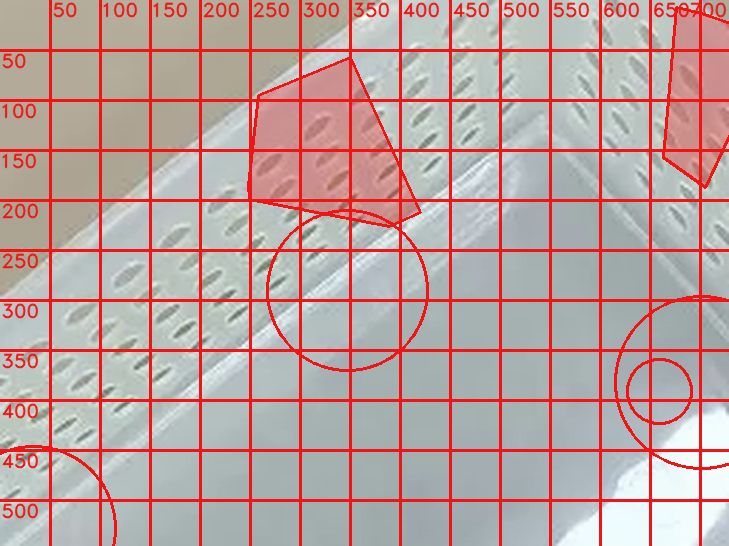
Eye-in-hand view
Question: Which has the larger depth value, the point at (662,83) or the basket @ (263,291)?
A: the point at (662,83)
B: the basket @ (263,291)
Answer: B

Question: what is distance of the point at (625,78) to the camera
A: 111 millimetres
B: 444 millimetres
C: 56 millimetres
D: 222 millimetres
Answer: D

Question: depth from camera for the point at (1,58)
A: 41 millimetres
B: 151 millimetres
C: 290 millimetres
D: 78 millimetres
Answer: C

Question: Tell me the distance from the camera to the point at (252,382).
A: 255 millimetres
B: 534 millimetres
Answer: A

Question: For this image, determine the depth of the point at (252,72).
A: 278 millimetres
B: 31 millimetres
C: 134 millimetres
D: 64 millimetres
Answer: A

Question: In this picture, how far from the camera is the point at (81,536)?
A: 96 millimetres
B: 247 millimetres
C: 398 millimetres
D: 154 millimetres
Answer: B

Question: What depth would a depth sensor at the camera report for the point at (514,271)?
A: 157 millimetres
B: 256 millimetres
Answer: B

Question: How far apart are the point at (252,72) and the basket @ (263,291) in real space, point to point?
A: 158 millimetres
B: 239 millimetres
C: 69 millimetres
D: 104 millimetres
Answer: C

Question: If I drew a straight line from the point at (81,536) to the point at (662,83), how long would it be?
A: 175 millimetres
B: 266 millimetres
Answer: A

